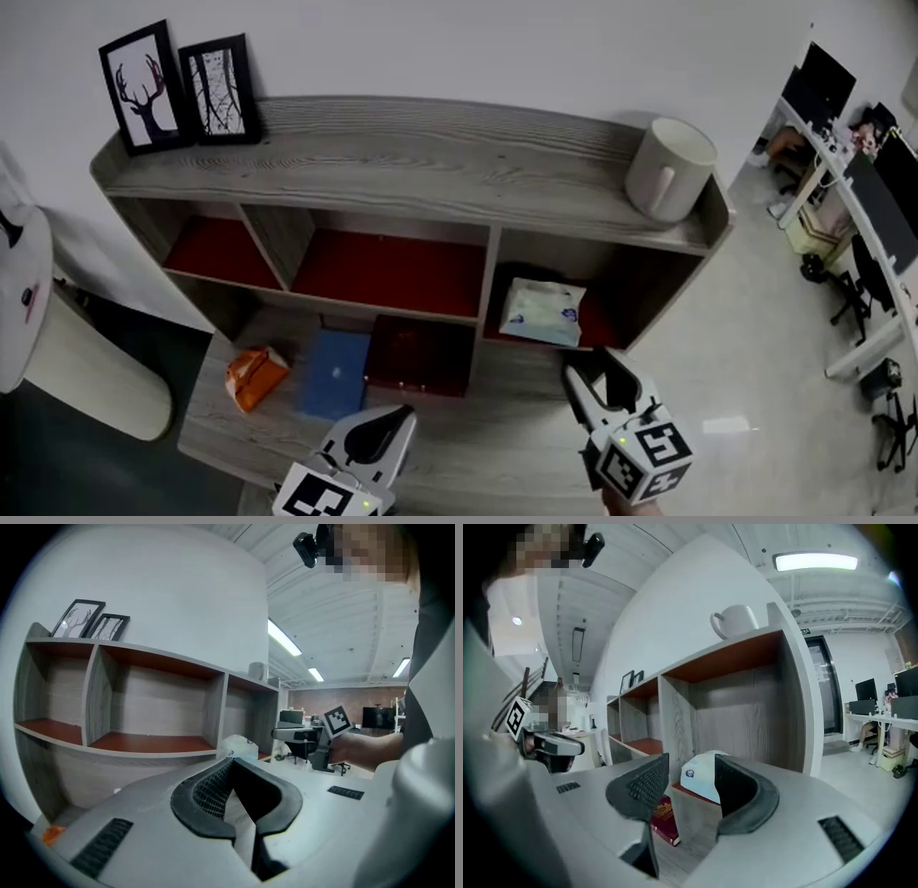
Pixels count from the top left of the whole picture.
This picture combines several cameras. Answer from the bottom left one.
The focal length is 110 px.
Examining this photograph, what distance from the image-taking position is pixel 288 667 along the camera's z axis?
3364 millimetres

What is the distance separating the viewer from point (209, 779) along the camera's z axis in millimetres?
69

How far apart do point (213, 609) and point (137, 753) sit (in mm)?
570

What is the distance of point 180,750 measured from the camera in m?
0.231

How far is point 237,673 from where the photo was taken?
0.970 ft

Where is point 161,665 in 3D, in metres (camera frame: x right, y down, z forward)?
(-0.182, -0.107, 0.244)

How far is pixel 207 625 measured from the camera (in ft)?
1.201

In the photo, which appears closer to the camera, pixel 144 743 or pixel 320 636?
pixel 144 743

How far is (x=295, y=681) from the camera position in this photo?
4.030 m

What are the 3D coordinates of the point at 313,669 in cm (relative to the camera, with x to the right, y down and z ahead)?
(239.5, -103.7, 258.1)

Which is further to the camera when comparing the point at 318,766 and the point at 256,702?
the point at 256,702

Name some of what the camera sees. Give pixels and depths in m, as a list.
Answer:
- pack (241, 746): 0.341 m

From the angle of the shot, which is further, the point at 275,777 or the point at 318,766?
the point at 318,766

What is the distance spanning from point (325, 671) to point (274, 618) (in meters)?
2.913

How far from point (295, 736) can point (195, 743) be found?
0.270m

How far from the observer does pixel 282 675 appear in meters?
3.953

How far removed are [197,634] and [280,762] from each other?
9.410 feet

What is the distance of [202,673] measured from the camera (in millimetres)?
299
